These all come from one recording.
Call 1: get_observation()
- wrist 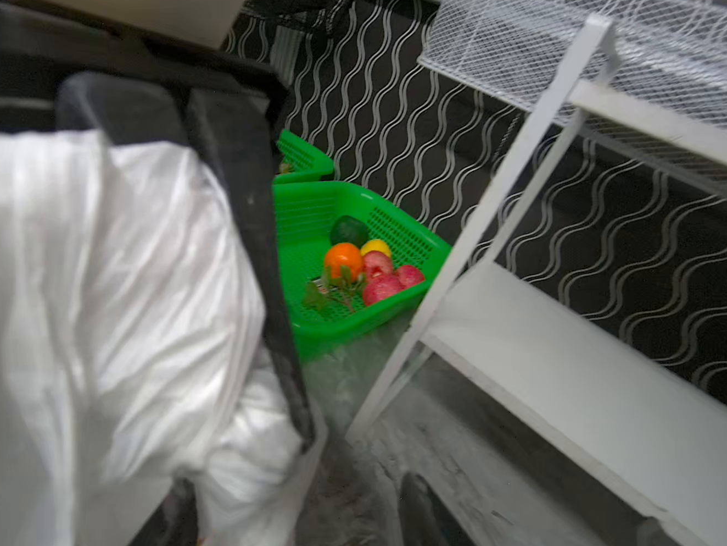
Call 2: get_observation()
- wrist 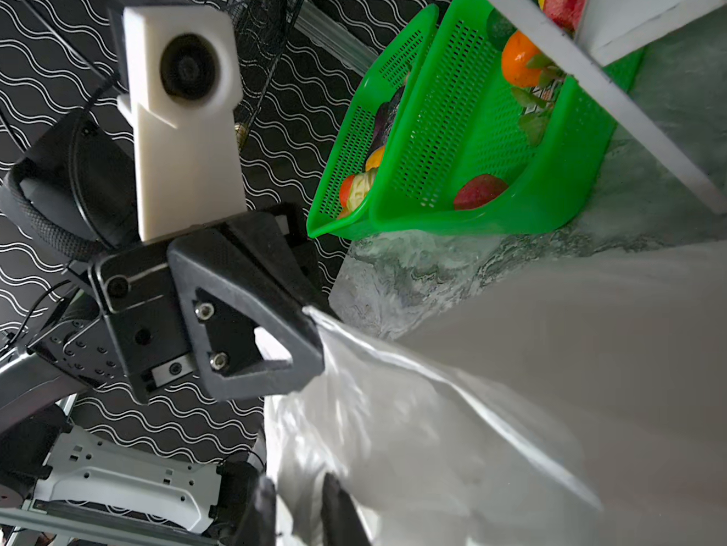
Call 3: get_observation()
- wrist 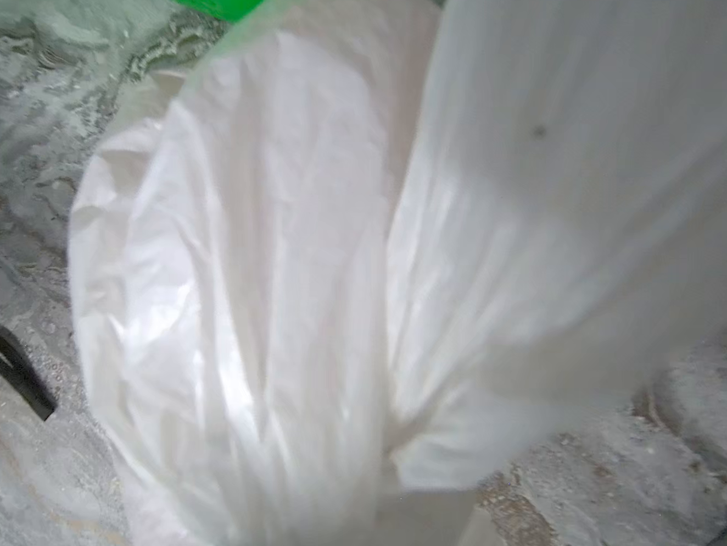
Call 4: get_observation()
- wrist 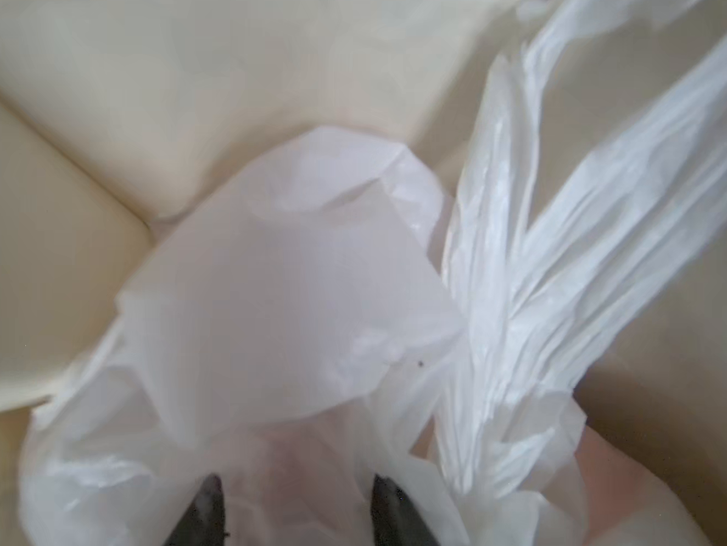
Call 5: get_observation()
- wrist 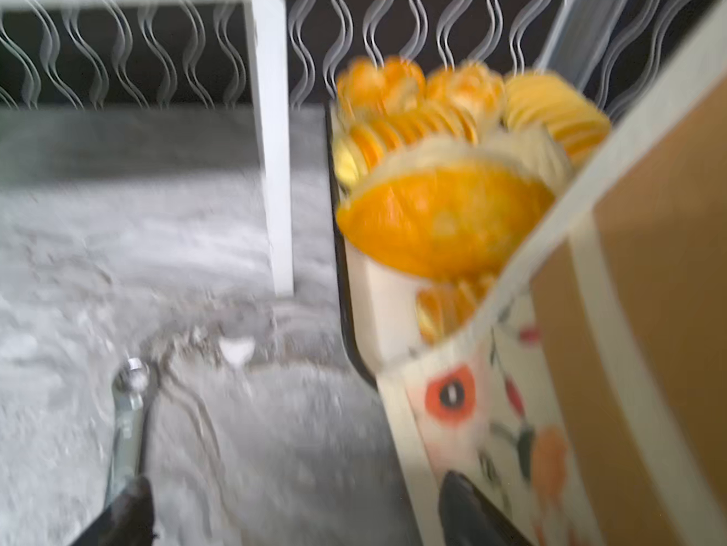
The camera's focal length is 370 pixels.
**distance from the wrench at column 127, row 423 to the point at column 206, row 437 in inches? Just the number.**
1.6

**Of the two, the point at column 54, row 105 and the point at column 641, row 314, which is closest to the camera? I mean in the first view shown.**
point at column 54, row 105

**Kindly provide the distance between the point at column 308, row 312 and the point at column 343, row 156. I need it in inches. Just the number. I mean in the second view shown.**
28.2

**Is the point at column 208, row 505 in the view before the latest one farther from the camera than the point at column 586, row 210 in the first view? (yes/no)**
no

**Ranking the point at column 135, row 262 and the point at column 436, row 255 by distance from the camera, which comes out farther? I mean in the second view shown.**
point at column 436, row 255

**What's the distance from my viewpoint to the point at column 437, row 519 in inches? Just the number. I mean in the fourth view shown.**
5.2

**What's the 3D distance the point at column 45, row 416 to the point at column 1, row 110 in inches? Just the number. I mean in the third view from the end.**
7.5

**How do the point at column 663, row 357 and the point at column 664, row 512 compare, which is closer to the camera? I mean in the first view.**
point at column 664, row 512

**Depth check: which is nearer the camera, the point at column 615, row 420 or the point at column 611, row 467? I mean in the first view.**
point at column 611, row 467

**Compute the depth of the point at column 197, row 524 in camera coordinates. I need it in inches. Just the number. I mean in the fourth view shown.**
2.7

